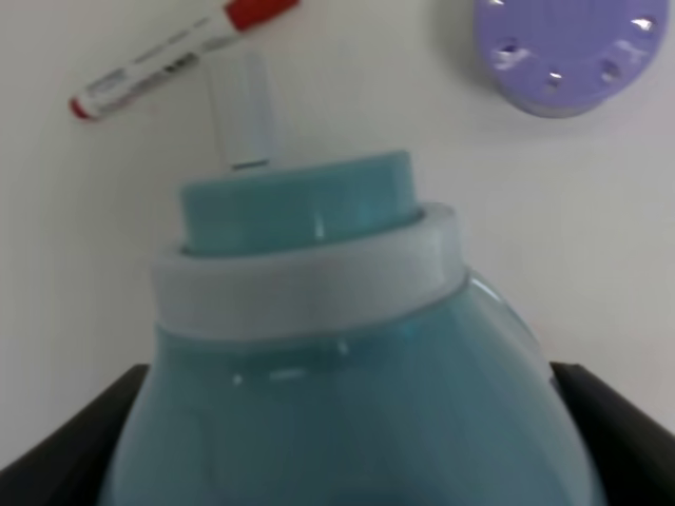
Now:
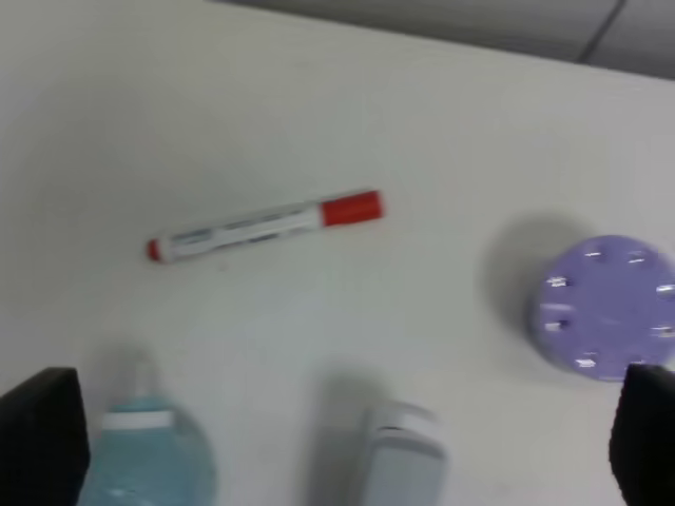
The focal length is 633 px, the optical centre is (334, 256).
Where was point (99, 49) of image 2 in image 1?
out of view
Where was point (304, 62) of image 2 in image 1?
out of view
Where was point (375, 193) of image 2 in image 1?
out of view
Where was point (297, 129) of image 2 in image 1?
out of view
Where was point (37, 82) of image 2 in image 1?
out of view
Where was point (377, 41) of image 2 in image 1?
out of view
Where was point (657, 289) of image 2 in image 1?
out of view
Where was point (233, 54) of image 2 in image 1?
out of view
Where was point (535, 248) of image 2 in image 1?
out of view
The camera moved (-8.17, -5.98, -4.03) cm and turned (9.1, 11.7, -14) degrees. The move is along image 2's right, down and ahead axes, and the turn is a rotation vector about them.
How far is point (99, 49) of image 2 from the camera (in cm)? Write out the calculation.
Match in image 1: out of view, so can't triangulate
Depth by eye: about 41.9 cm
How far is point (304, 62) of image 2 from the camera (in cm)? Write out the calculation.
Match in image 1: out of view, so can't triangulate
Depth by eye: about 41.6 cm
